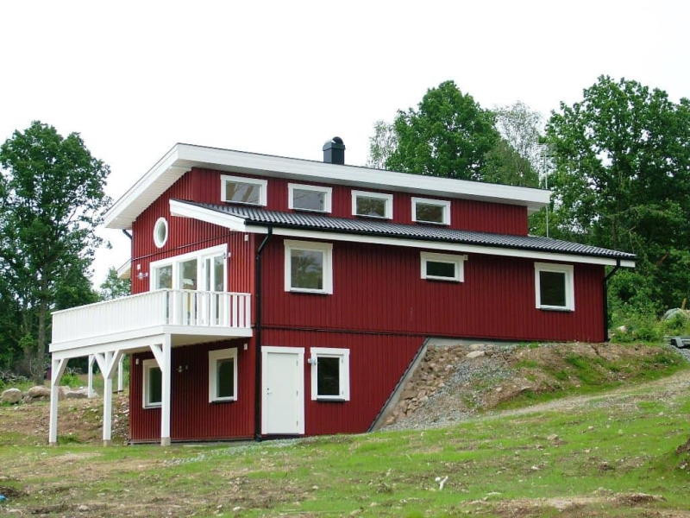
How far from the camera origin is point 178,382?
30391 millimetres

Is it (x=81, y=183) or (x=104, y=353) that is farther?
(x=81, y=183)

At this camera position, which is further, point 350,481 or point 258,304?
point 258,304

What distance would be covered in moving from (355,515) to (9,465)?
11.4 m

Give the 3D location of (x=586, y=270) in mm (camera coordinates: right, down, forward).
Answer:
(7245, 350, 33531)

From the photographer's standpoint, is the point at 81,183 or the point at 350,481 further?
the point at 81,183

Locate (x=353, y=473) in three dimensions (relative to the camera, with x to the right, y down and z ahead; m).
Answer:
(0.13, 3.33, 17.33)

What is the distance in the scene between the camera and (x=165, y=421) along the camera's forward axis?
2606 cm

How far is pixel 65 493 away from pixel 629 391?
14102 mm

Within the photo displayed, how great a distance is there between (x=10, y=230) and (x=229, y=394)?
30301 millimetres

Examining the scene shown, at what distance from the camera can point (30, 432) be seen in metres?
34.6

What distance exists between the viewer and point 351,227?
2869 centimetres

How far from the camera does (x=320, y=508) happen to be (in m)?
14.2

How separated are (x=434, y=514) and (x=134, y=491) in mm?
5663

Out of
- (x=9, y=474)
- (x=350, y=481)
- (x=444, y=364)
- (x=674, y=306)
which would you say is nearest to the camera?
(x=350, y=481)

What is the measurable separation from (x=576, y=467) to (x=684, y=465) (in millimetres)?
1884

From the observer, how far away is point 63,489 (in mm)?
17359

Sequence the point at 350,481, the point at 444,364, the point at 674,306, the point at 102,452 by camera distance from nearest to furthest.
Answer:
the point at 350,481
the point at 102,452
the point at 444,364
the point at 674,306

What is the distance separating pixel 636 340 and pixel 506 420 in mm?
14533

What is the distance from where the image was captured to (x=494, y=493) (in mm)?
14438

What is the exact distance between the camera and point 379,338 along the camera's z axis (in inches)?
1155

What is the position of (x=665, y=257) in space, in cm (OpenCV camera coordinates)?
(1509, -6, 5253)

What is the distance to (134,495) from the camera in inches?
650
